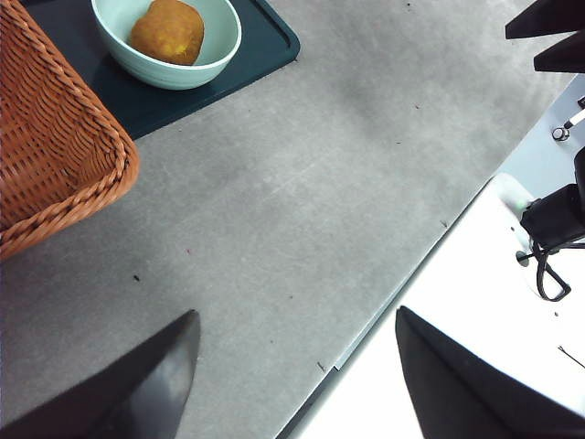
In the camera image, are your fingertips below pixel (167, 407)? No
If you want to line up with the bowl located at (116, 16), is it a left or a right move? Left
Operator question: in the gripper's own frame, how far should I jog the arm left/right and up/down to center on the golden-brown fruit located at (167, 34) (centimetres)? Left by 11.1 cm; up by 9.4 cm
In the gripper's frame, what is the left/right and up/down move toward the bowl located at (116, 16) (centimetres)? Left by 16.1 cm; up by 11.1 cm
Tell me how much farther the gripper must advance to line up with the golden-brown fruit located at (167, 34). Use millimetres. 275 mm
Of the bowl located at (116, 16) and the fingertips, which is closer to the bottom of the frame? The fingertips
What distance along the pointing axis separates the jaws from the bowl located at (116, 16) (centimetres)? 30.0 cm
